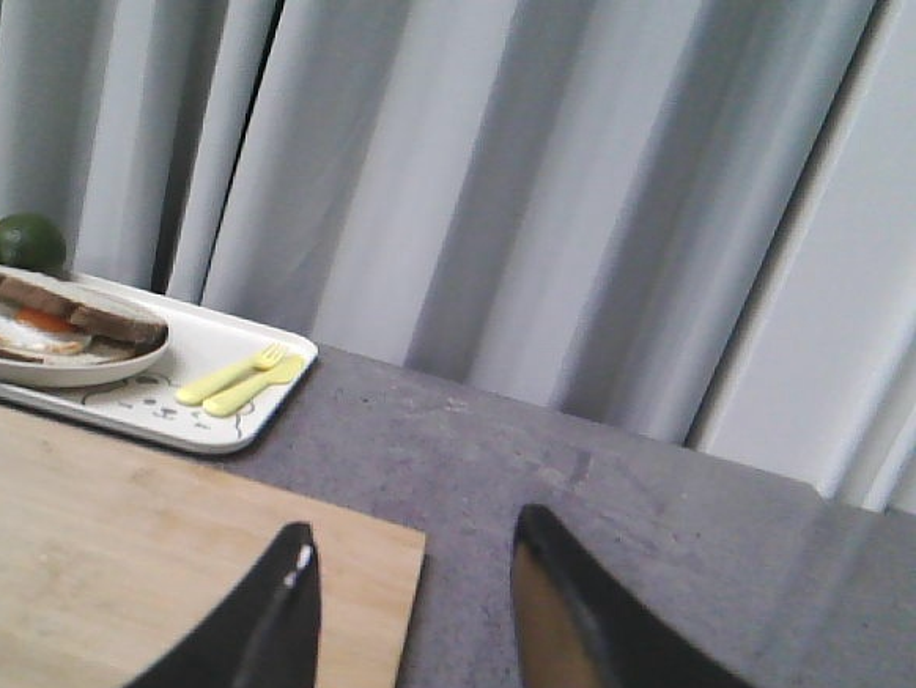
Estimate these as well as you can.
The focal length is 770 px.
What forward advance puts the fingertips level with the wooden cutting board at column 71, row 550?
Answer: 22.7 cm
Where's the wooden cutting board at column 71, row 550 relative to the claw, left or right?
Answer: Left
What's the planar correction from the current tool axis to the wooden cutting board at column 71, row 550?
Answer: Left 17.0 cm, down 15.1 cm
